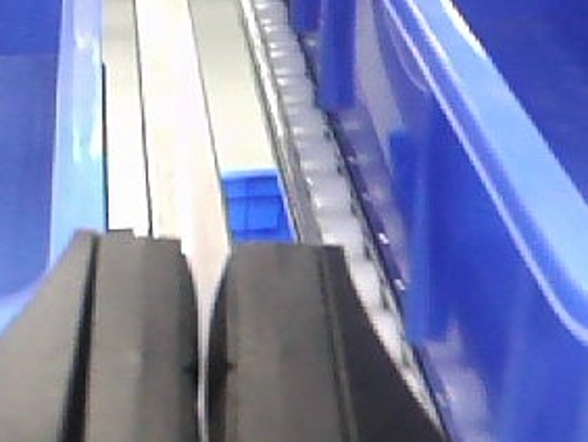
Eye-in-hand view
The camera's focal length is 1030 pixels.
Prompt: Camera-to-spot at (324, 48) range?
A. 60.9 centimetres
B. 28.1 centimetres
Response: A.

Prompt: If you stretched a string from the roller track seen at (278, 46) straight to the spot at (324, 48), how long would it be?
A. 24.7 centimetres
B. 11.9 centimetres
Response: B.

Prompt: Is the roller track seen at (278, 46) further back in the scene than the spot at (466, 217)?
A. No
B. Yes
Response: B.

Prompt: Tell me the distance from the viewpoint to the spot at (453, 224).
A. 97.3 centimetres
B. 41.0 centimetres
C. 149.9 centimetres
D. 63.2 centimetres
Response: B.

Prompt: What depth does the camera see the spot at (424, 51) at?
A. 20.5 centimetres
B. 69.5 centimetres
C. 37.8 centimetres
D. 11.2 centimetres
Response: C.

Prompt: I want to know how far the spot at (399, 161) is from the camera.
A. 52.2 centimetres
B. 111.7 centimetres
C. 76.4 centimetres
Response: A.

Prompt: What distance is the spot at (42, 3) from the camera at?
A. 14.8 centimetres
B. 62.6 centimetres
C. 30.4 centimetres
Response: B.

